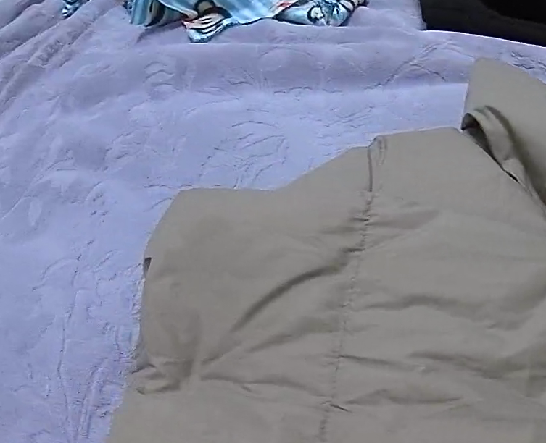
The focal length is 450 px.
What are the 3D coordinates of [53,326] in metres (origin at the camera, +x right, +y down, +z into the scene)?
(-0.135, 0.053, 0.243)

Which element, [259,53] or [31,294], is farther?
[259,53]

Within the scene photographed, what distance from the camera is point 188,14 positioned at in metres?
0.445

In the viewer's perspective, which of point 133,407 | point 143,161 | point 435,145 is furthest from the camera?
point 143,161

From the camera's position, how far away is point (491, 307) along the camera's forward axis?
166mm

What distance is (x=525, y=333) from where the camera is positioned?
157 millimetres

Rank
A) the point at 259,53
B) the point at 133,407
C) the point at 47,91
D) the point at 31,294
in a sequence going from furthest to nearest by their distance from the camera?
the point at 47,91 > the point at 259,53 > the point at 31,294 > the point at 133,407

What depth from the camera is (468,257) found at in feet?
0.595

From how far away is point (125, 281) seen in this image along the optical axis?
0.255m

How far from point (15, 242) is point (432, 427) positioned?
305 mm

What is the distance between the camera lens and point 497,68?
25.5 cm

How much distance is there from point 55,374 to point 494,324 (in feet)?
0.744

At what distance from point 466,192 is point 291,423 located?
142 mm

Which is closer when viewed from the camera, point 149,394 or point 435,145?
point 149,394

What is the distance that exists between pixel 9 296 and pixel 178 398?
0.172 metres

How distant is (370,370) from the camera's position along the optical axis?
0.162 metres

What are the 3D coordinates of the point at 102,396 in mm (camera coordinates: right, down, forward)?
(-93, 84, 210)

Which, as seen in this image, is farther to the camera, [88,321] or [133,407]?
[88,321]

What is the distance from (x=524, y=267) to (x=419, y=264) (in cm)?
4.9

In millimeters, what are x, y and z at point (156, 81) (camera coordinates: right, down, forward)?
(-106, -128, 380)

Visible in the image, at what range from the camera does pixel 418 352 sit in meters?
0.162

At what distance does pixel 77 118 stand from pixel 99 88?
0.039 m

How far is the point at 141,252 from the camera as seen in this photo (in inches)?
10.52
